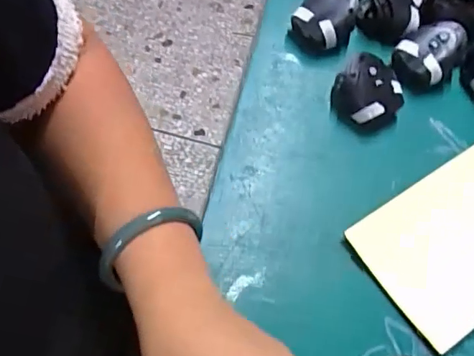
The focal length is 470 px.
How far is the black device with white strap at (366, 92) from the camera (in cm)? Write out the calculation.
Edge pixels: (391, 68), (339, 120)
True size: about 6.6 cm
Size in the image = sqrt((391 - 339)^2 + (120 - 68)^2) = 74 px
Depth = focal length * true size / size in the image = 470 * 6.6 / 74 = 41.9 cm
